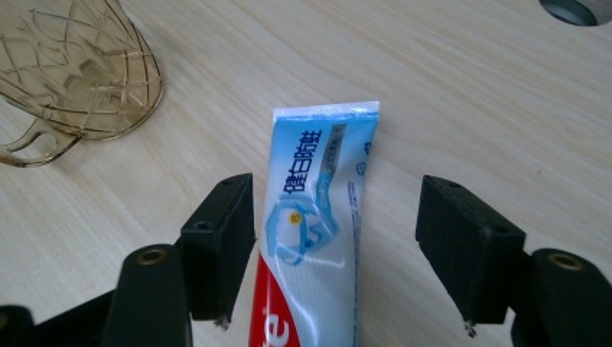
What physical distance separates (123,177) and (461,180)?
0.18 meters

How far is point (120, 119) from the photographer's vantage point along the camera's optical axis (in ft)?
0.58

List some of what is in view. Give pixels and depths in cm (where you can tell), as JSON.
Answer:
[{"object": "amber glass cup", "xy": [77, 71]}, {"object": "toothpaste tube", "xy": [318, 217], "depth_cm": 13.6}]

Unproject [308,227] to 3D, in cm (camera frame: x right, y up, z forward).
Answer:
(0.1, -2.3, 13.4)

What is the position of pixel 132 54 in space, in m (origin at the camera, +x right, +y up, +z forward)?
(-0.090, 0.062, 0.162)

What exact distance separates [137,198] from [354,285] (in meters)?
0.12

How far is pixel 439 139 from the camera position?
17.3cm

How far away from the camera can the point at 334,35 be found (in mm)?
205

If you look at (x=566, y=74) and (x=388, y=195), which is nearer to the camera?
(x=388, y=195)

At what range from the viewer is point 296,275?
12.5 centimetres

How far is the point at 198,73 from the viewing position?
0.20m

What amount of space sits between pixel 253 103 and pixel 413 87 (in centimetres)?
9.6

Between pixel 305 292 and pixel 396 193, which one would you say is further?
pixel 396 193

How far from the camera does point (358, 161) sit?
0.509ft

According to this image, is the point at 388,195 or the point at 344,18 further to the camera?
the point at 344,18

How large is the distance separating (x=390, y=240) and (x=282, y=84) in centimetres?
11.1

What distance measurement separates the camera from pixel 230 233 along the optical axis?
0.250 feet

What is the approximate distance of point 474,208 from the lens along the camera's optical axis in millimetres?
77
